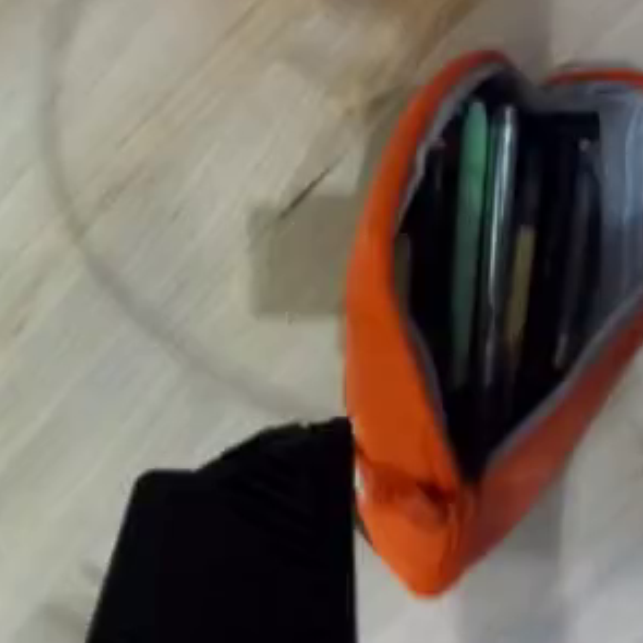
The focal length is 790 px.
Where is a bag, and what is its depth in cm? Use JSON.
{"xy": [447, 484], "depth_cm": 28.7}
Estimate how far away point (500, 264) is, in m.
0.32
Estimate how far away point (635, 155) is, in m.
0.30
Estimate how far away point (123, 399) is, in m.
0.37
